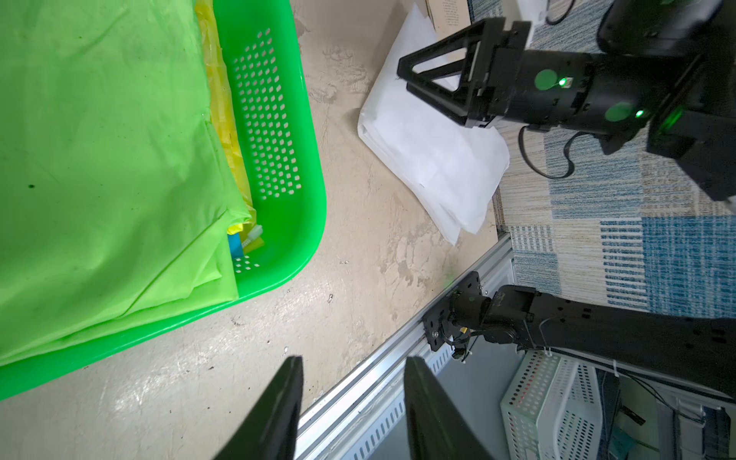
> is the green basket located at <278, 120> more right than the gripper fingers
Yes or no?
No.
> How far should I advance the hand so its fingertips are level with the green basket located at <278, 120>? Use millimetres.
190 mm.
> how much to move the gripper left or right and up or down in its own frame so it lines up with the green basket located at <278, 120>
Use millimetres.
75 mm left, then 61 mm up.
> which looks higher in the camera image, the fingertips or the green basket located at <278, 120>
The green basket located at <278, 120>.
